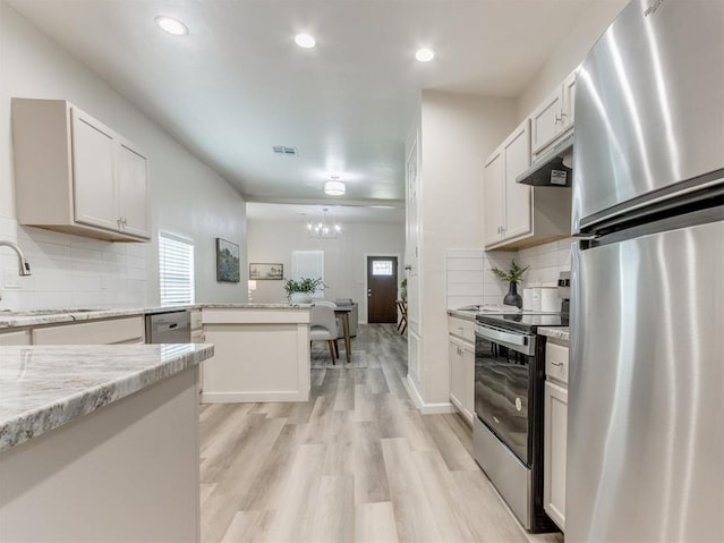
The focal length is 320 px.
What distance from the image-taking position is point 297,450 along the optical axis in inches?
80.6

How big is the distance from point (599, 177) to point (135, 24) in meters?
2.79

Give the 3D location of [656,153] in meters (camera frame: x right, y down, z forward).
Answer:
(0.70, -0.28, 0.76)

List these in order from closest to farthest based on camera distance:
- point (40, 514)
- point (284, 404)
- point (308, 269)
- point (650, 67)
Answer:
1. point (40, 514)
2. point (650, 67)
3. point (284, 404)
4. point (308, 269)

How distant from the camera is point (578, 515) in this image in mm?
988

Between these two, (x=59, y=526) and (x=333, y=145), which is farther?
(x=333, y=145)

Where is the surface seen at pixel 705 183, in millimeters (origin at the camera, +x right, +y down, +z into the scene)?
(717, -185, 665)

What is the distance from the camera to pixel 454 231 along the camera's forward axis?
2741 mm

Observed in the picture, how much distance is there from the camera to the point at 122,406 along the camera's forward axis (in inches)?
22.8

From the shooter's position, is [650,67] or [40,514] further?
[650,67]

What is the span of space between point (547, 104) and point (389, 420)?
2438 mm

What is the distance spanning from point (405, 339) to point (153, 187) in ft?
15.9

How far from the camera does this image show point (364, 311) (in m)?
8.80

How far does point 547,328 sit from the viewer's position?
133 centimetres

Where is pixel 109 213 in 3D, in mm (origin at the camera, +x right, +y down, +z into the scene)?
(-1873, -428, 2349)

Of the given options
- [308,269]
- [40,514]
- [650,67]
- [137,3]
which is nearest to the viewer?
[40,514]

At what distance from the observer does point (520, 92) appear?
2778 mm

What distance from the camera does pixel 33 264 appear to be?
6.78ft

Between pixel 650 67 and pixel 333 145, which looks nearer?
pixel 650 67

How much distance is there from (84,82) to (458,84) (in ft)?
9.85

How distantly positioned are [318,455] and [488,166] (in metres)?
2.52

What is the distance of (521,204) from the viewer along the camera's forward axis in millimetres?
2173

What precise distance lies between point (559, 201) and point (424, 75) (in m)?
1.46
